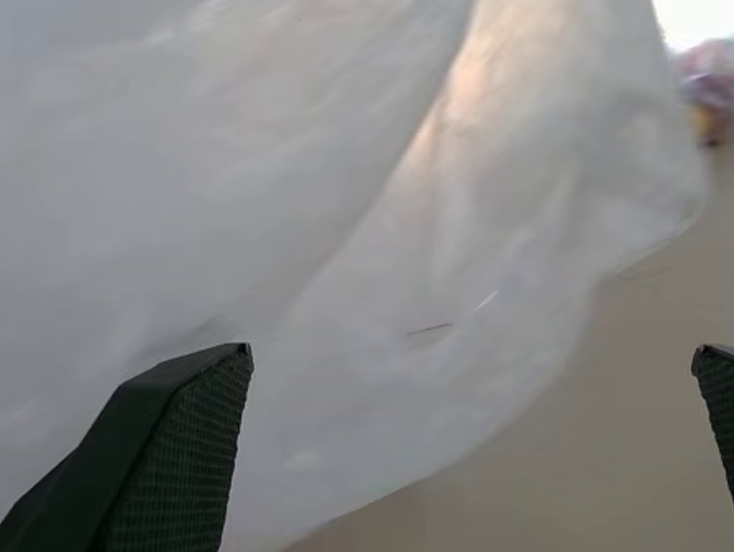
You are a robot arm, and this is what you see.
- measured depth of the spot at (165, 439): 7 cm
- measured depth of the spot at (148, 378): 8 cm
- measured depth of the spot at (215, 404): 9 cm
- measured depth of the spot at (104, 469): 6 cm
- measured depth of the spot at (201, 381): 8 cm
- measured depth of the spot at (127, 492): 6 cm
